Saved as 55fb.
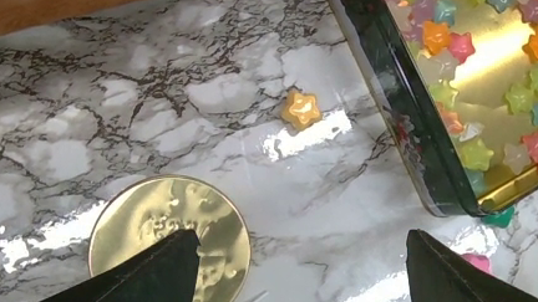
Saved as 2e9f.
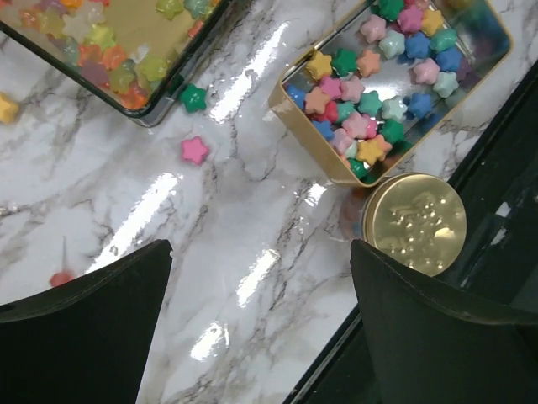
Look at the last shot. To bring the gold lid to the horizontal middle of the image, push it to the left.
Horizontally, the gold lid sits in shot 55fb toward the left.
